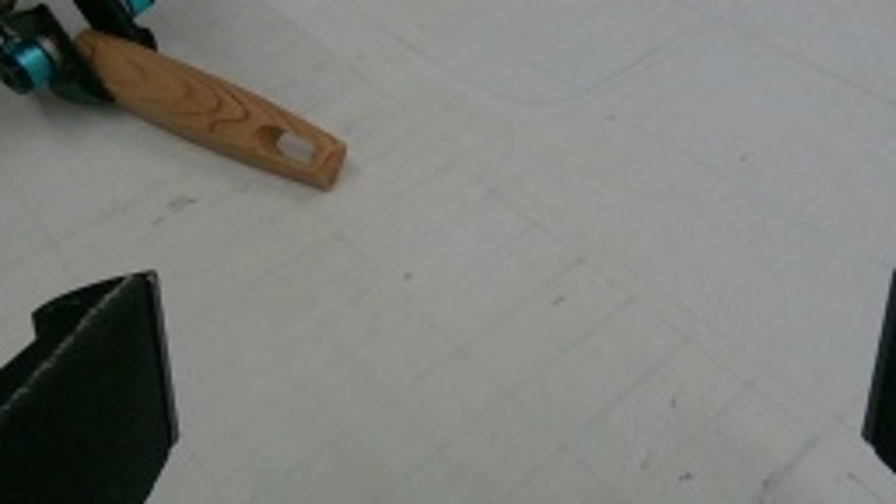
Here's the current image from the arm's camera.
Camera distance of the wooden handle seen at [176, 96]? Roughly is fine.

26 cm.

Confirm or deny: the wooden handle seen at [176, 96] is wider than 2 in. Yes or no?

No.

